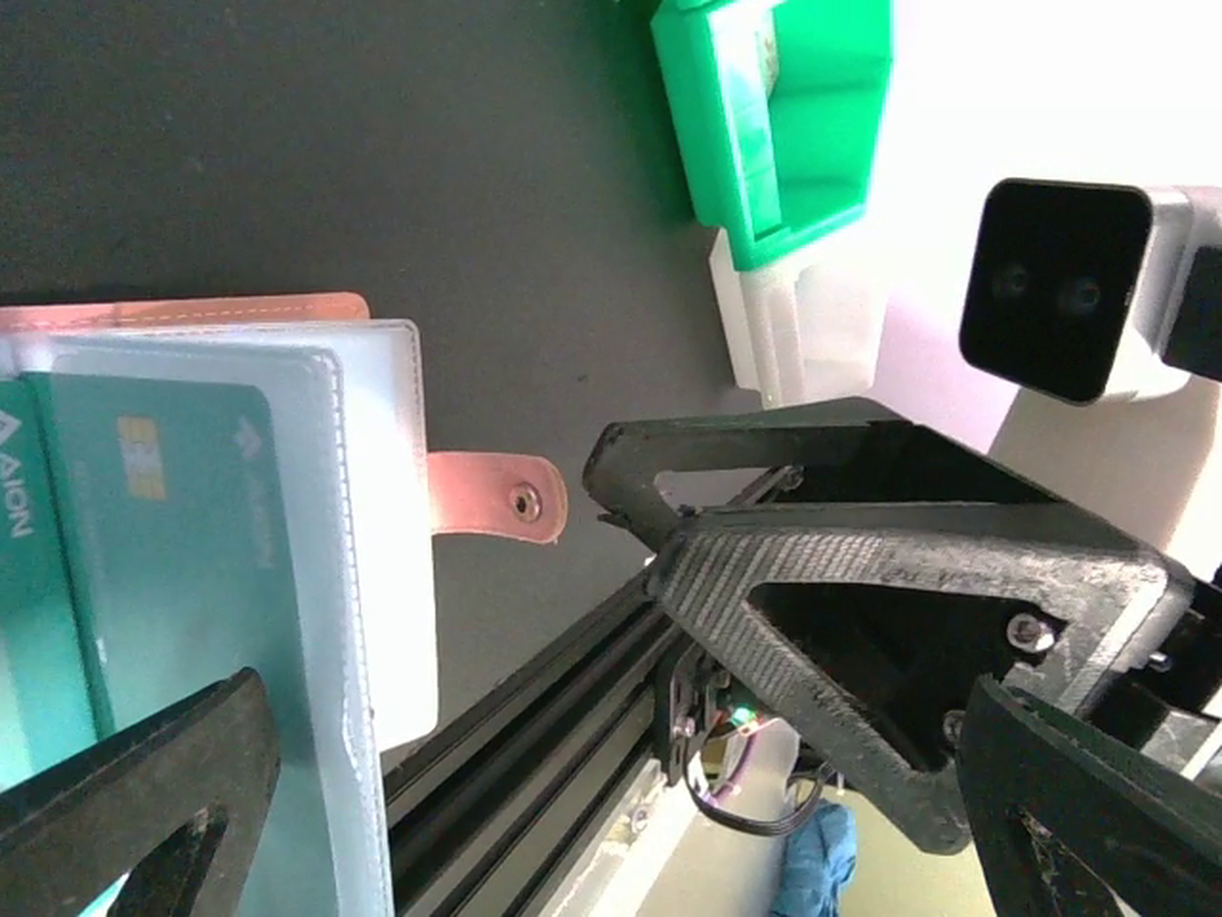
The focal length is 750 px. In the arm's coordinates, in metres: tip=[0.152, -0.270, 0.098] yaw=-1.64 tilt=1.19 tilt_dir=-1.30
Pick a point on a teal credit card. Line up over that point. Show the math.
Teal credit card: pixel (144, 554)
Where the gripper would land: (148, 622)
Error right in the picture ≈ -0.019 m
Error up in the picture ≈ 0.021 m
Picture right, in the arm's axes = (cos(yaw), sin(yaw)) = (cos(-1.64), sin(-1.64)) = (-0.069, -0.998)
Picture up, in the arm's axes = (-sin(yaw), cos(yaw)) = (0.998, -0.069)
Move = error right · picture right + error up · picture up = -0.019 · (-0.069, -0.998) + 0.021 · (0.998, -0.069) = (0.022, 0.018) m
Target = tip + move = (0.152, -0.270) + (0.022, 0.018) = (0.174, -0.252) m
Distance to move = √(0.022² + 0.018²) = 0.028 m
Lined up to begin with (within 0.02 m)? 0.028 ≥ 0.02, so no
